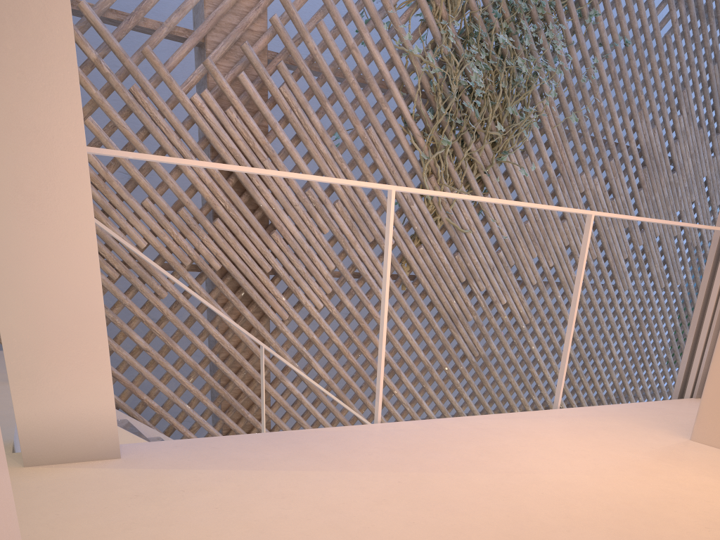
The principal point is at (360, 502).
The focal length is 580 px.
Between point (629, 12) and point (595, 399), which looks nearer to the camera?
point (629, 12)

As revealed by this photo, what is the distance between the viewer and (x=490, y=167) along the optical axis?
2855 mm

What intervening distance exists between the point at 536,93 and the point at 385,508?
300cm

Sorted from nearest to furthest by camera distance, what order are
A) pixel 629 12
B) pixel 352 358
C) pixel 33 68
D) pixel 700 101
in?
pixel 33 68
pixel 352 358
pixel 629 12
pixel 700 101

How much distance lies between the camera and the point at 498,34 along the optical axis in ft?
8.29

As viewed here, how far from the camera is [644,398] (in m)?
4.47

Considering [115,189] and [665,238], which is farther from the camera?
[665,238]

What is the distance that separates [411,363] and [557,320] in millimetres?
1138

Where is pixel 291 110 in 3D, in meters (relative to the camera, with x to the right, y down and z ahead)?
(-0.27, -1.54, 2.28)

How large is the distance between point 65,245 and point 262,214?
175 cm

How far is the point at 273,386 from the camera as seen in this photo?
106 inches

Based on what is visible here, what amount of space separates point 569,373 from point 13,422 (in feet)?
11.1

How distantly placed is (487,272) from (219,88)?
1.57m

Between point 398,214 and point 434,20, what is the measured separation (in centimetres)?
76

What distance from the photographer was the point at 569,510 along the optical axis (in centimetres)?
89

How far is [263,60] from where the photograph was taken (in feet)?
7.36

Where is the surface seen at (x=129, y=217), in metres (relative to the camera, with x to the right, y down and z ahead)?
(-0.84, -1.03, 2.10)

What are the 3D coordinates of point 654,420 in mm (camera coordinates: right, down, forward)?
(766, -212, 1503)

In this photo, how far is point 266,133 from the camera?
2.34 metres

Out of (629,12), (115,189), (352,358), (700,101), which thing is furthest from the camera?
(700,101)

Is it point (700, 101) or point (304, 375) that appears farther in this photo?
point (700, 101)

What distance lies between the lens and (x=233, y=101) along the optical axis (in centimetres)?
216

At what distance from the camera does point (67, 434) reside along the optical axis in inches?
37.8
